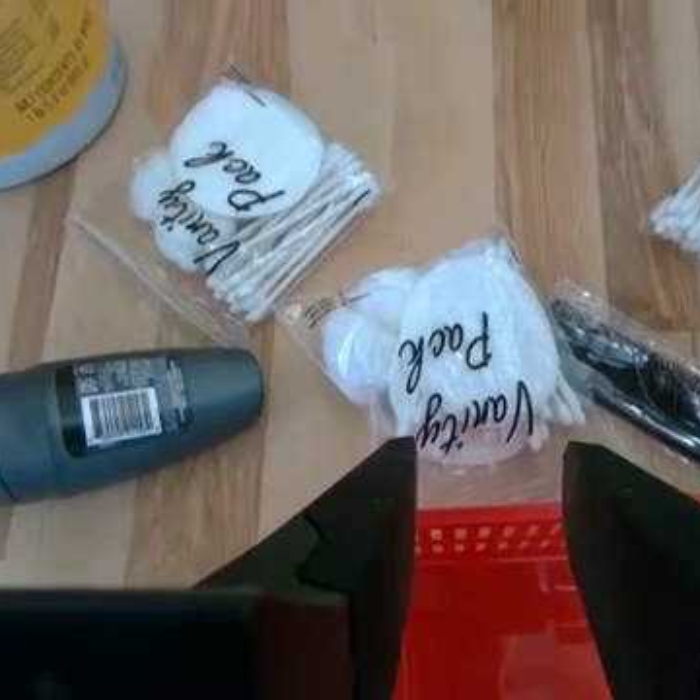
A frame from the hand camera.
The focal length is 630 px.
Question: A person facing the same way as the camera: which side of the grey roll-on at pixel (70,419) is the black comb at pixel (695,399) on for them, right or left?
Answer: Right.

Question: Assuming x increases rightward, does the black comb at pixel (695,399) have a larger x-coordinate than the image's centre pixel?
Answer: Yes.

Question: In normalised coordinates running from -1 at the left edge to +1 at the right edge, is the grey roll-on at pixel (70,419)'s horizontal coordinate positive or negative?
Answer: Negative.

